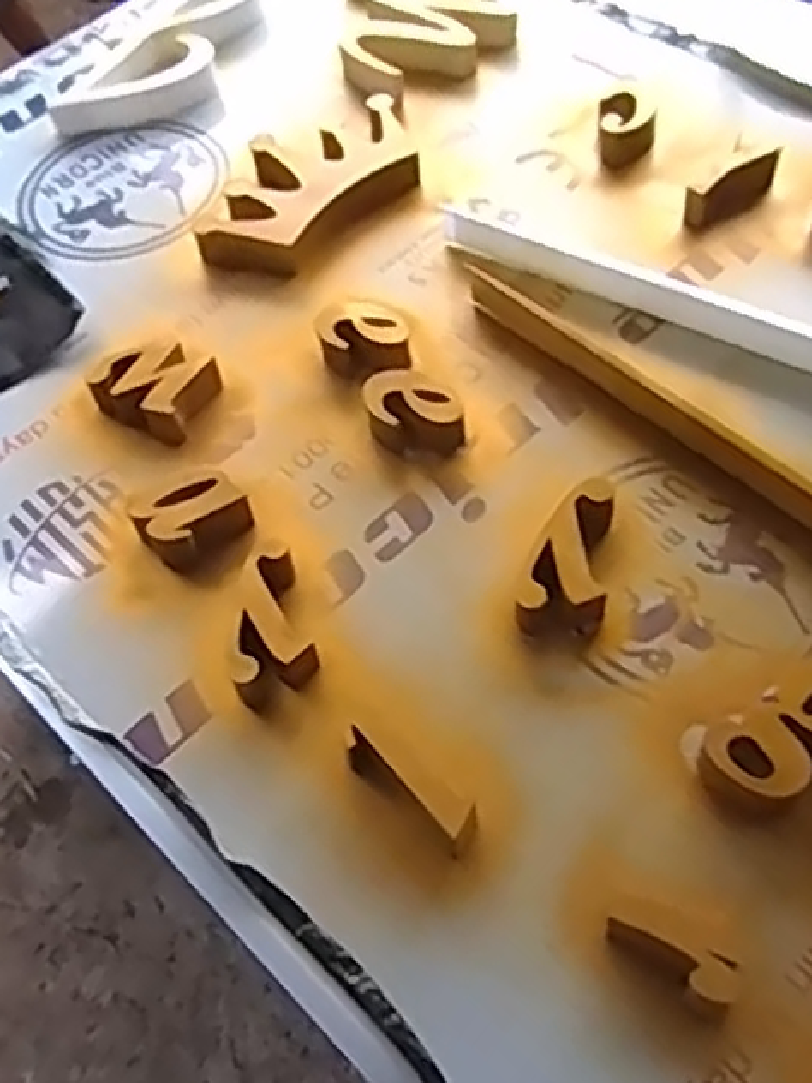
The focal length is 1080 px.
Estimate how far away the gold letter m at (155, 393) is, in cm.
103.0
